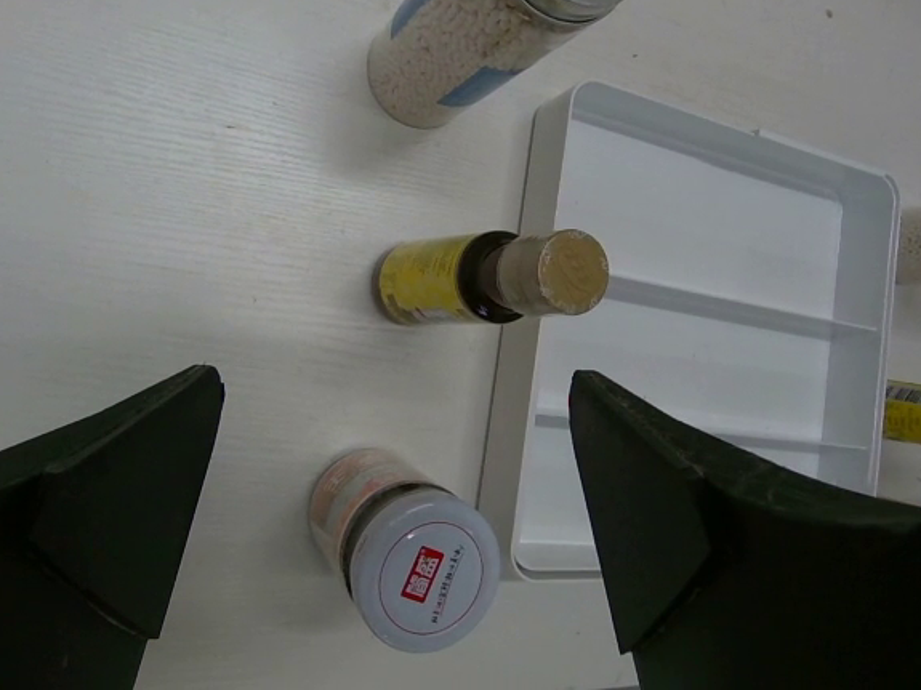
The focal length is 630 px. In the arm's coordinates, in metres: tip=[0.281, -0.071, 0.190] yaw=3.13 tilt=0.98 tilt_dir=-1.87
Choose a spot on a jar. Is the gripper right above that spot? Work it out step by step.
Jar: pixel (414, 553)
Spot straight below the gripper: (266, 356)
Gap right in the image ≈ 0.042 m
Gap up in the image ≈ -0.074 m
Image right, in the arm's axes = (cos(yaw), sin(yaw)) = (cos(3.13), sin(3.13)) = (-1.000, 0.012)
Image up, in the arm's axes = (-sin(yaw), cos(yaw)) = (-0.012, -1.000)
Move = gap right * image right + gap up * image up = 0.042 * (-1.000, 0.012) + (-0.074) * (-0.012, -1.000) = (-0.041, 0.075) m
Target = tip + move = (0.281, -0.071) + (-0.041, 0.075) = (0.240, 0.004) m
Length of the move = sqrt((-0.041)^2 + 0.075^2) = 0.085 m
Lined up (within 0.02 m)? 0.085 >= 0.02, so no
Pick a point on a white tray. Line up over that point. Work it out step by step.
White tray: pixel (740, 317)
Spot straight below the gripper: (266, 356)
Gap right in the image ≈ 0.309 m
Gap up in the image ≈ 0.023 m
Image right, in the arm's axes = (cos(yaw), sin(yaw)) = (cos(3.13), sin(3.13)) = (-1.000, 0.012)
Image up, in the arm's axes = (-sin(yaw), cos(yaw)) = (-0.012, -1.000)
Move = gap right * image right + gap up * image up = 0.309 * (-1.000, 0.012) + 0.023 * (-0.012, -1.000) = (-0.309, -0.019) m
Target = tip + move = (0.281, -0.071) + (-0.309, -0.019) = (-0.028, -0.090) m
Length of the move = sqrt((-0.309)^2 + (-0.019)^2) = 0.310 m
Lined up already (within 0.02 m)? 0.310 >= 0.02, so no
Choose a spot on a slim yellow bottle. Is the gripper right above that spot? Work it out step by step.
Slim yellow bottle: pixel (912, 402)
Spot straight below the gripper: (266, 356)
Gap right in the image ≈ 0.424 m
Gap up in the image ≈ -0.035 m
Image right, in the arm's axes = (cos(yaw), sin(yaw)) = (cos(3.13), sin(3.13)) = (-1.000, 0.012)
Image up, in the arm's axes = (-sin(yaw), cos(yaw)) = (-0.012, -1.000)
Move = gap right * image right + gap up * image up = 0.424 * (-1.000, 0.012) + (-0.035) * (-0.012, -1.000) = (-0.424, 0.040) m
Target = tip + move = (0.281, -0.071) + (-0.424, 0.040) = (-0.143, -0.031) m
Length of the move = sqrt((-0.424)^2 + 0.040^2) = 0.426 m
Lined up (within 0.02 m)? 0.426 >= 0.02, so no
